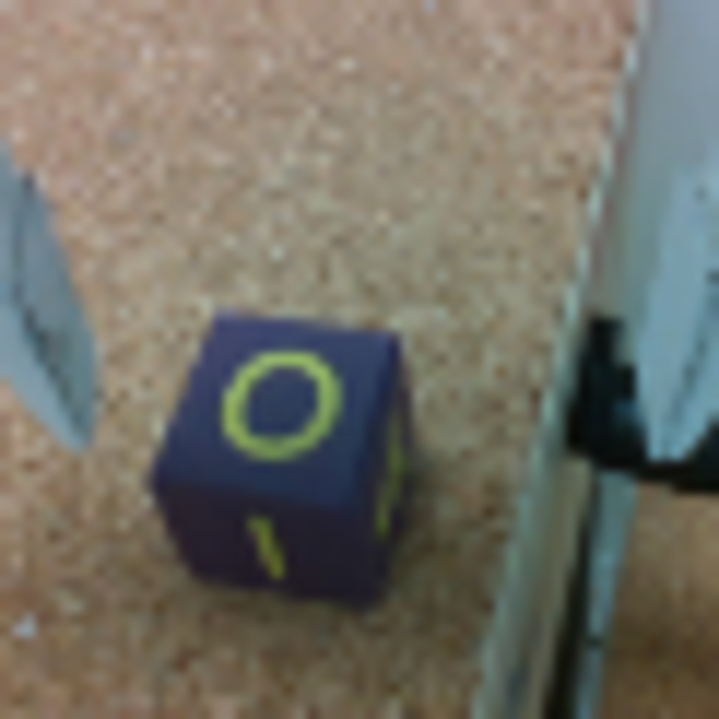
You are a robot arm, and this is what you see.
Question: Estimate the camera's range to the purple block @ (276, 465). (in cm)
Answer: 19.5 centimeters

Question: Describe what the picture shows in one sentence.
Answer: A dark purple cube with yellow-green markings, including a ring on top, sits on a speckled brown surface near a pale raised edge, with grey gripper fingers visible at the left and right.

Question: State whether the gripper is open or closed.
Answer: The gripper is open.

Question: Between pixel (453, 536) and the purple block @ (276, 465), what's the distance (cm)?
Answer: 4.4 centimeters

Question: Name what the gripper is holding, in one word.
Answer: Nothing

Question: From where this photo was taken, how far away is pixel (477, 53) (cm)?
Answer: 30.4 centimeters

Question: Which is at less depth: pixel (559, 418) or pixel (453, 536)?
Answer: pixel (453, 536)

